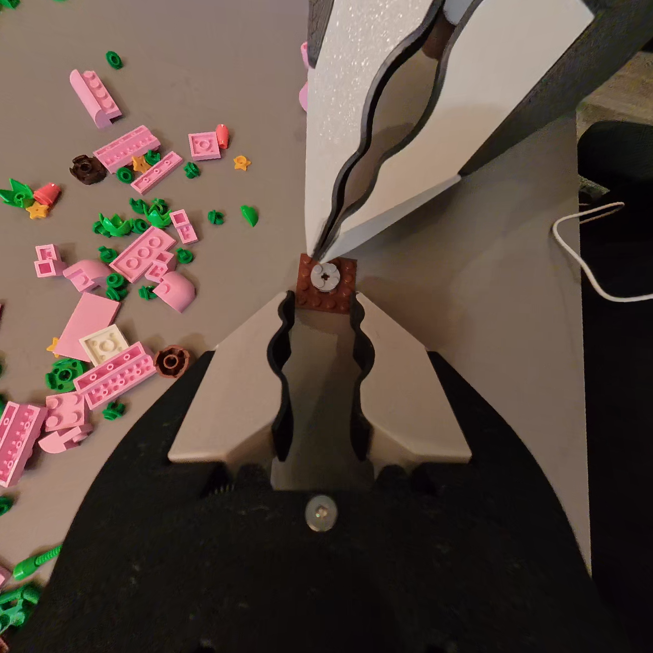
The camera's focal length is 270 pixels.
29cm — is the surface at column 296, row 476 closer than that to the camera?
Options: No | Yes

Yes

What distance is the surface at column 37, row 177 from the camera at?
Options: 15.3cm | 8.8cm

15.3cm

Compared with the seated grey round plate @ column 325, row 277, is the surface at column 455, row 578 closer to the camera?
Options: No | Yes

Yes

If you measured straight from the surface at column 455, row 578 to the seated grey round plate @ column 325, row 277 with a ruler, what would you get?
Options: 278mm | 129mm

129mm

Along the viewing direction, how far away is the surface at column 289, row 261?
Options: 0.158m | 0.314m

0.158m

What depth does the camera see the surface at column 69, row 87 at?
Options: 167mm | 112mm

167mm

